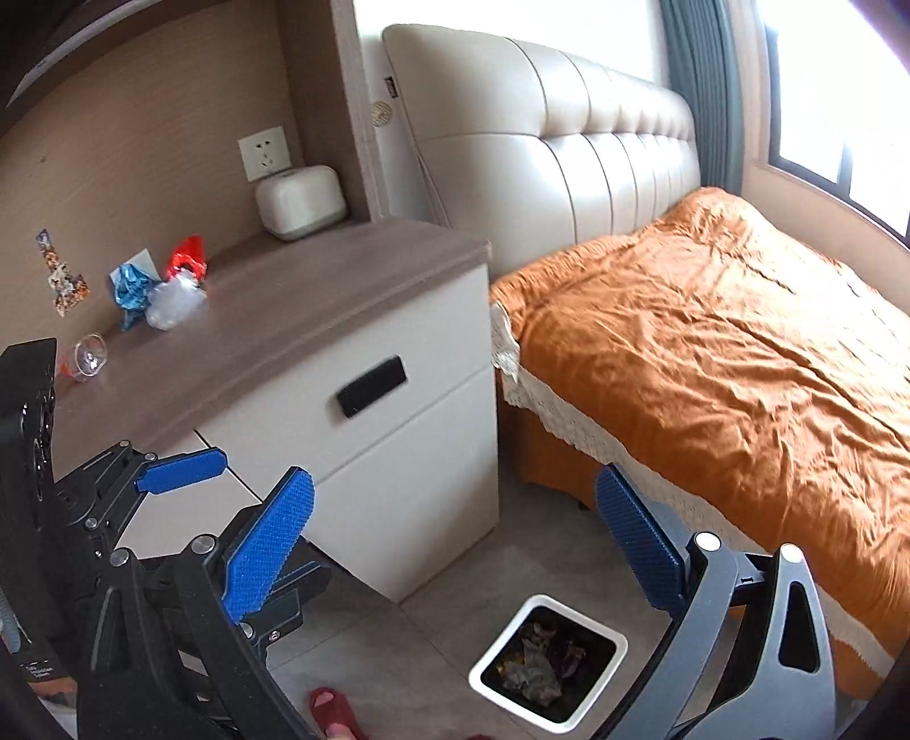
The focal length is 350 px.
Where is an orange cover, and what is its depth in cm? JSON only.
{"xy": [711, 353], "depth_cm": 54.7}
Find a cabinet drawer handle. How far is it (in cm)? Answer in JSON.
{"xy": [371, 393], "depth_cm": 33.3}
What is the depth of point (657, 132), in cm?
92.2
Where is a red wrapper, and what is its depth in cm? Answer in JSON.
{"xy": [188, 256], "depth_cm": 34.5}
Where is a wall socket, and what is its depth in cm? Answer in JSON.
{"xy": [262, 152], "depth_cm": 44.5}
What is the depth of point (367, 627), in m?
0.693
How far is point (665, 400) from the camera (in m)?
0.495
